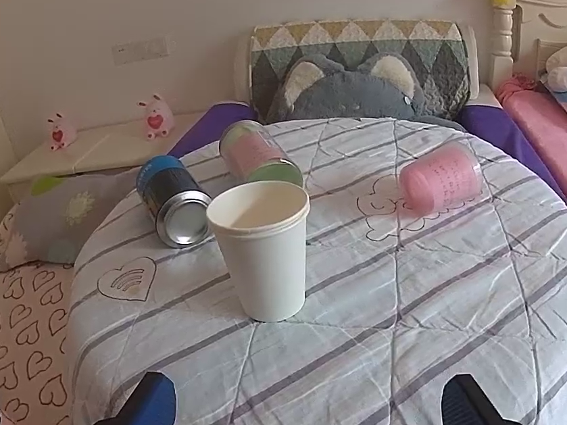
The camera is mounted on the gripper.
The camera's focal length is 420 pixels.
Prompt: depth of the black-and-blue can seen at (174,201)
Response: Roughly 39 centimetres from the viewpoint.

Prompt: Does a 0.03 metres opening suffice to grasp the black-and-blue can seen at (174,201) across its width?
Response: No

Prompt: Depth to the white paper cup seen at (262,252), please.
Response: Depth: 28 centimetres.

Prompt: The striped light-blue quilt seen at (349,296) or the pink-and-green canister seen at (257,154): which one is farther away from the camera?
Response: The pink-and-green canister, by depth.

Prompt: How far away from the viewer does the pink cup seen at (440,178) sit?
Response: Roughly 39 centimetres.

